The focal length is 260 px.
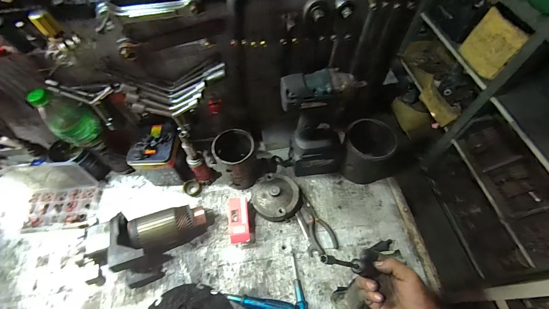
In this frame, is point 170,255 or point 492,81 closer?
point 170,255

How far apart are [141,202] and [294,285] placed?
41.8 centimetres

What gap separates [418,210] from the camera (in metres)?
1.530

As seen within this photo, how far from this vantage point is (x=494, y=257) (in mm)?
1301

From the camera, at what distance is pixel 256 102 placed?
23.43 inches

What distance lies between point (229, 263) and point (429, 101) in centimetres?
134.3

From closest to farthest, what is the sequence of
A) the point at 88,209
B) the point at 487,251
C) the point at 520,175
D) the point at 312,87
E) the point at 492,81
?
the point at 312,87
the point at 88,209
the point at 492,81
the point at 520,175
the point at 487,251

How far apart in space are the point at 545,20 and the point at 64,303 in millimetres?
1480

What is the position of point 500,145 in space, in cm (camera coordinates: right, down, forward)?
(100.1, -4.1, 114.5)

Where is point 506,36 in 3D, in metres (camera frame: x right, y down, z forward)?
(0.847, -0.431, 0.942)

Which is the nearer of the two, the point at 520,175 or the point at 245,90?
the point at 245,90

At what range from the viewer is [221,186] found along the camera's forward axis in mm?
654

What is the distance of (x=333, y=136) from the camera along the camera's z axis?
0.589 m

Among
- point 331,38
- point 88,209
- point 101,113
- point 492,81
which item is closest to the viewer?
point 331,38

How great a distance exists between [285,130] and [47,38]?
1.557 feet

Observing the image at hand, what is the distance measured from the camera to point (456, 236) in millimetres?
1406

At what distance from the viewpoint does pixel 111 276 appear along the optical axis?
1.821 ft

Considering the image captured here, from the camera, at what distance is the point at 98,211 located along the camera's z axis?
0.632 metres

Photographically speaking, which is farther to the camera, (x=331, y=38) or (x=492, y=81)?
(x=492, y=81)

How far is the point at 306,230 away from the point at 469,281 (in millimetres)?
1278

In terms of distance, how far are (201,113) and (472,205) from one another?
1.530 metres

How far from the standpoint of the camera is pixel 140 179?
26.75 inches

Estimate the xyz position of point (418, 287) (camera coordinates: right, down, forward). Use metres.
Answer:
(0.221, 0.204, 0.396)
